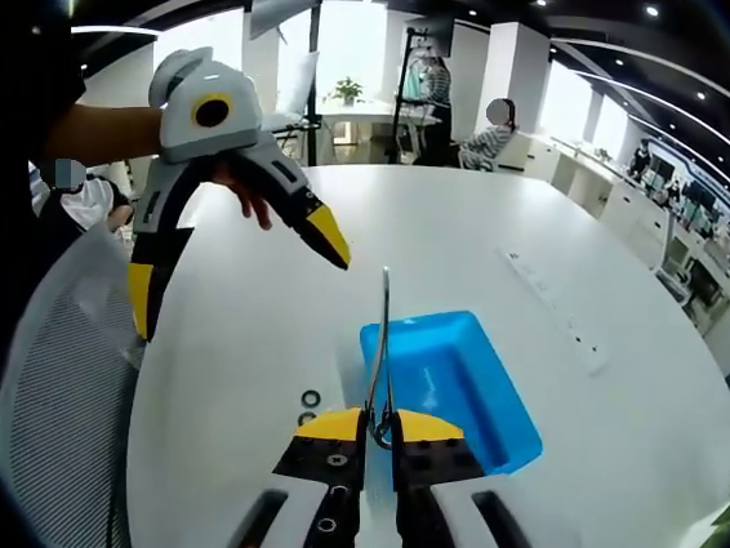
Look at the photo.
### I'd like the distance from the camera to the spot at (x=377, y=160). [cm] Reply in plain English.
The camera sees the spot at (x=377, y=160) at a depth of 269.2 centimetres.

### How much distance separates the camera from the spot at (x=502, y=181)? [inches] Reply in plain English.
The spot at (x=502, y=181) sits 31.6 inches from the camera.

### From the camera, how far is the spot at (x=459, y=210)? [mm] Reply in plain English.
The spot at (x=459, y=210) is at a depth of 572 millimetres.

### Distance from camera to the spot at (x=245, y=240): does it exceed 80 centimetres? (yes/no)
no

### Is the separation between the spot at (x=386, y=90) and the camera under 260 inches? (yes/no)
yes

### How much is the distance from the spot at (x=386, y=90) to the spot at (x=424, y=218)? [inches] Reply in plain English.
A string stretched from the spot at (x=386, y=90) to the spot at (x=424, y=218) would measure 141.6 inches.

